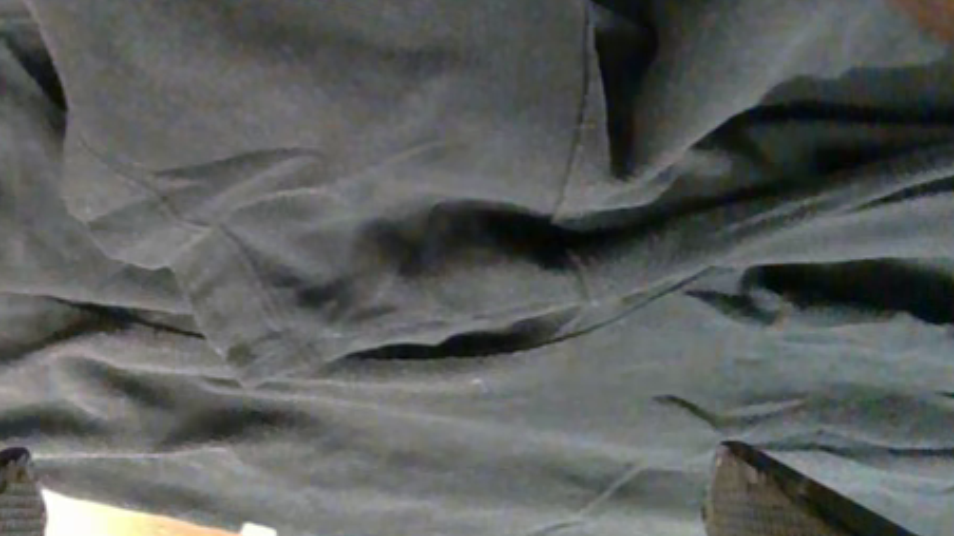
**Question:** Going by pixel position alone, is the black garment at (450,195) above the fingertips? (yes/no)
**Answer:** Yes

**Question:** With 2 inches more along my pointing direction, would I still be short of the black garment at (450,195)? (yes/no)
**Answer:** Yes

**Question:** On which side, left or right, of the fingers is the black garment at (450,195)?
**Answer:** Right

